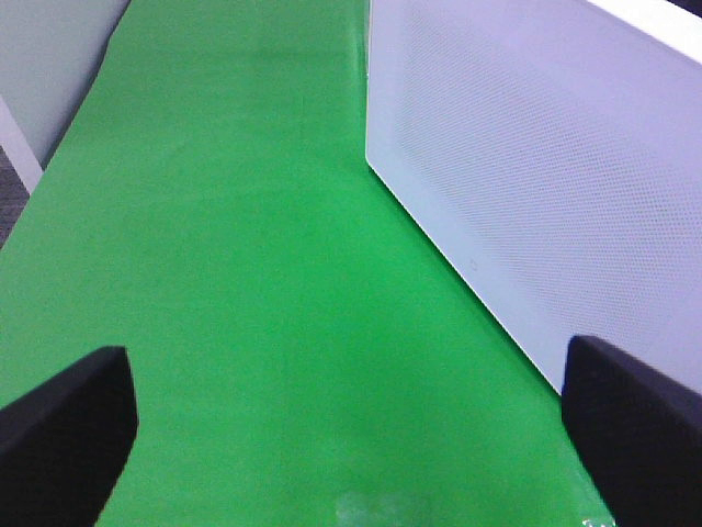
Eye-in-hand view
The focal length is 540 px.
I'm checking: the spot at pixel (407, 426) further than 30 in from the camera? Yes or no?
No

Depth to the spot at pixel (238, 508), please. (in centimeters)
Approx. 34.0 cm

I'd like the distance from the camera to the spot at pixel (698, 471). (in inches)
Approx. 3.1 in

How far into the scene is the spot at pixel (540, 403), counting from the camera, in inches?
Approx. 15.0 in

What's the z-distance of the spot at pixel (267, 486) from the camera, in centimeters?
Approx. 34.8 cm

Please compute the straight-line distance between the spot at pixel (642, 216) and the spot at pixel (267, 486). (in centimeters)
Approx. 27.0 cm

